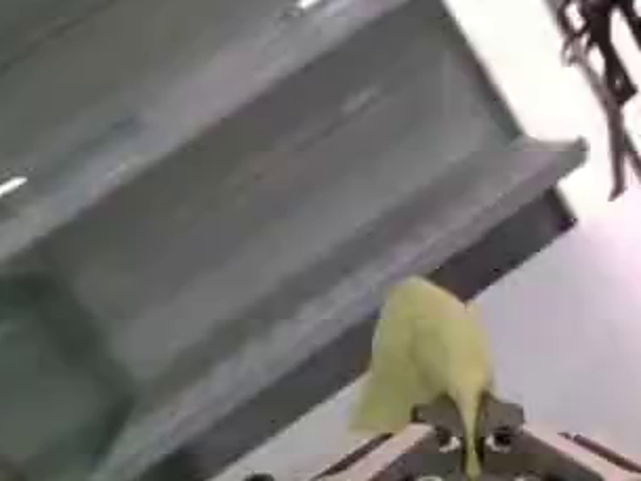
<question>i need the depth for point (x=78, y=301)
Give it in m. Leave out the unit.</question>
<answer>1.40</answer>
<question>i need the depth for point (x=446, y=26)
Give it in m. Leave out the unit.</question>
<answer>1.37</answer>
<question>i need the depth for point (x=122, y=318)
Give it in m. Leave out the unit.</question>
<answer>1.40</answer>
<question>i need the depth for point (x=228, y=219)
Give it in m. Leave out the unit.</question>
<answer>1.39</answer>
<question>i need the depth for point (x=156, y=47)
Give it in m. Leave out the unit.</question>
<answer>1.38</answer>
